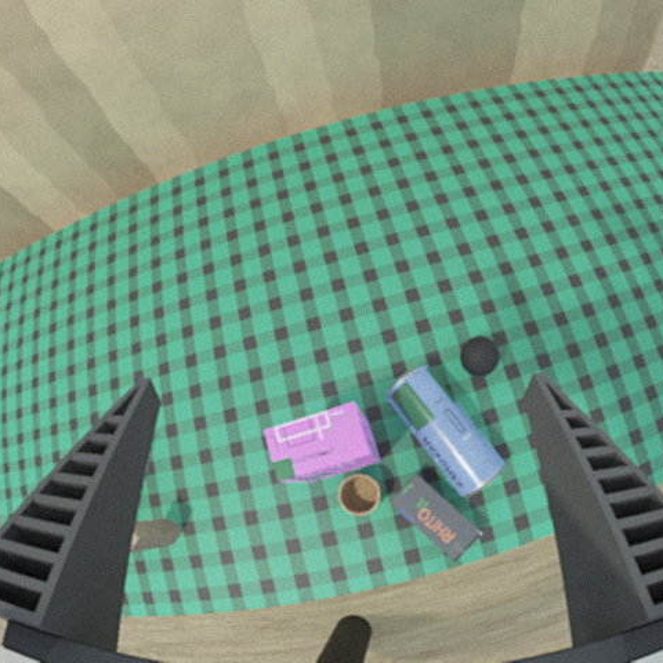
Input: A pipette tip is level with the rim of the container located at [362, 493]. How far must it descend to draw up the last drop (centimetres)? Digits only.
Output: 3.2
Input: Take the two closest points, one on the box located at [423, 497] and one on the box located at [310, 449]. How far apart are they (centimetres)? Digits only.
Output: 3.6
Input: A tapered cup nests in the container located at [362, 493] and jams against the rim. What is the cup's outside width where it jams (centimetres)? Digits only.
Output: 3.6
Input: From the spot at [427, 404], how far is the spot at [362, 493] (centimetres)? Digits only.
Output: 11.8
